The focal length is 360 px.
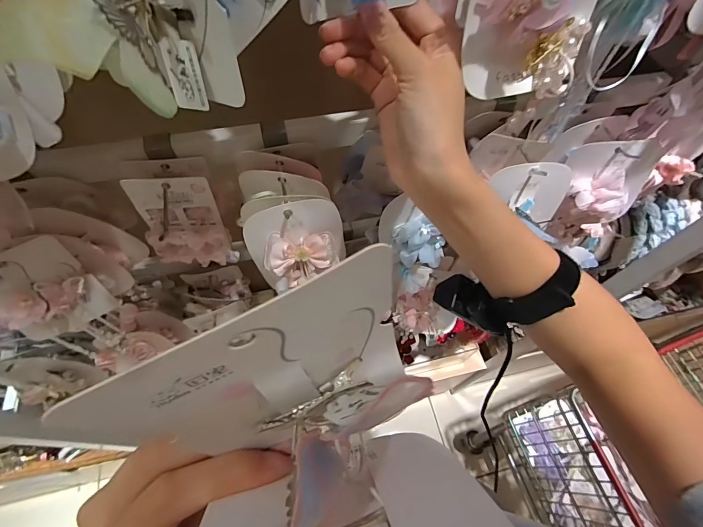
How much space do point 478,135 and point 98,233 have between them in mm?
383

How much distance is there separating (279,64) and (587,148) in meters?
0.312

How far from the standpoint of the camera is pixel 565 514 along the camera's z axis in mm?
781

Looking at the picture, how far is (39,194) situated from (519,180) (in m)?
0.427

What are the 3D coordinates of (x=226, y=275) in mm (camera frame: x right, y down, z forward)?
(-170, 16, 482)

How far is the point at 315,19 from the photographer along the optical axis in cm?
21.3

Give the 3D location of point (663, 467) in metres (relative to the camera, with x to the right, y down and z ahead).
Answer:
(0.190, 0.125, 0.218)

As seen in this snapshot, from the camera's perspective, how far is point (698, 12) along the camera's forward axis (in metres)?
0.271

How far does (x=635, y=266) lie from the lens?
52.6 cm

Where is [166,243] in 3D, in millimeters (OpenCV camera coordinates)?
(-181, -19, 348)

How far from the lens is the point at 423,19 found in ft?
0.711

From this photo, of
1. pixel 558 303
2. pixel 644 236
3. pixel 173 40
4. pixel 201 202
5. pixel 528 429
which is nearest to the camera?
pixel 173 40

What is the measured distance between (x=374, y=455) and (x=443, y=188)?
15.5 centimetres

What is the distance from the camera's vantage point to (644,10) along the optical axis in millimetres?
251

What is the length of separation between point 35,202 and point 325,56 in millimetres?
282

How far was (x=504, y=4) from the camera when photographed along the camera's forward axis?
0.186 metres

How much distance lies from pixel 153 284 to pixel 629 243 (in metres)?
0.755

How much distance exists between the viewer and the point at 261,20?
0.603 feet

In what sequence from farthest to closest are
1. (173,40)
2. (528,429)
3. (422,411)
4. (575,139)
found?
1. (422,411)
2. (528,429)
3. (575,139)
4. (173,40)

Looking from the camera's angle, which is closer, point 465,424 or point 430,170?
point 430,170

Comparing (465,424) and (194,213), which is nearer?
(194,213)

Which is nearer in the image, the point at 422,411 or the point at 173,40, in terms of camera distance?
the point at 173,40

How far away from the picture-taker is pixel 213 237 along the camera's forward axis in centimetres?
34.1
